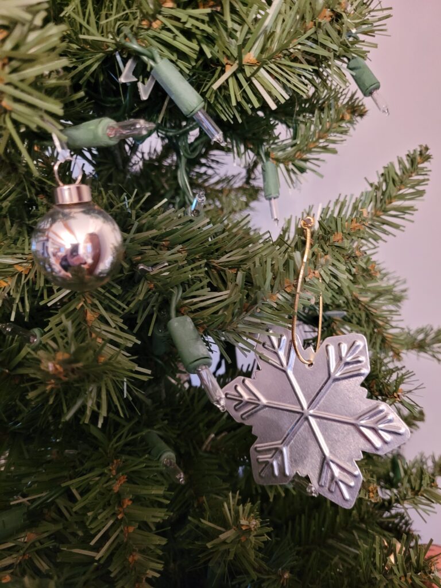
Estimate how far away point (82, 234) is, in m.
0.168
